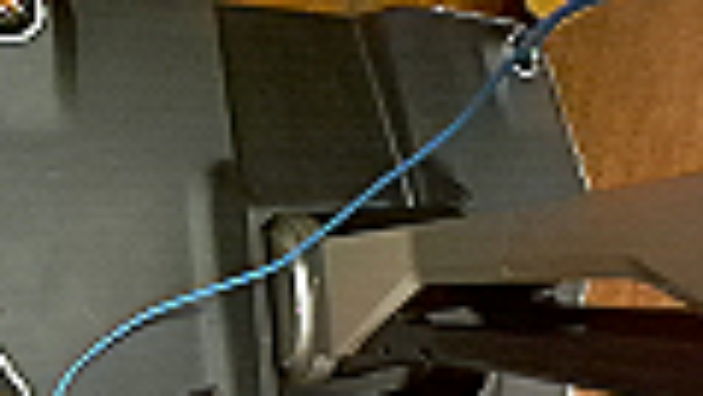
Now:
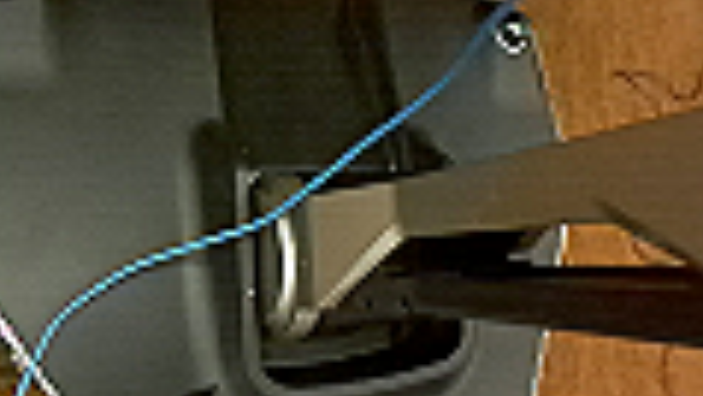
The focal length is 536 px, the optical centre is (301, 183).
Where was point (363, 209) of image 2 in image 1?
[379, 256]
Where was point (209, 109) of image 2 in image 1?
[221, 150]
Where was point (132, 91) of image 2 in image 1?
[143, 134]
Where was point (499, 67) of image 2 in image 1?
[513, 94]
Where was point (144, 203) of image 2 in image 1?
[156, 248]
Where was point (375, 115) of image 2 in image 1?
[390, 150]
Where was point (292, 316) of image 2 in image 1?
[310, 362]
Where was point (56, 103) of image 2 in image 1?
[67, 149]
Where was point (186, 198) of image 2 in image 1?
[198, 241]
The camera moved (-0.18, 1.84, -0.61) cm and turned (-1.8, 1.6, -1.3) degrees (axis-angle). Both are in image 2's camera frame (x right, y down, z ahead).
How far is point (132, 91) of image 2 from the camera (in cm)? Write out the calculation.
Same point in image 1: (143, 134)
Lens distortion: small
Corrected for the turn = (143, 134) rotated by (1.8, -1.6, 1.3) degrees = (127, 113)
Parallax in y = 113 − 91 = 22 px
Pixels from centre = 113 − 183 = -70 px
Depth = (focal length × move down − pixels from centre × move ahead) ÷ parallax = (536 × 1.84 − (-70) × (-0.61)) ÷ 22 = (986.24 − 42.7) ÷ 22 = 943.54 ÷ 22 = 42.9 cm
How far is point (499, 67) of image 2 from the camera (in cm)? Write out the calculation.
Same point in image 1: (513, 94)
Lens distortion: small
Corrected for the turn = (513, 94) rotated by (1.8, -1.6, 1.3) degrees = (499, 82)
Parallax in y = 82 − 67 = 15 px
Pixels from centre = 82 − 183 = -101 px
Depth = (focal length × move down − pixels from centre × move ahead) ÷ parallax = (536 × 1.84 − (-101) × (-0.61)) ÷ 15 = (986.24 − 61.61) ÷ 15 = 924.63 ÷ 15 = 61.6 cm
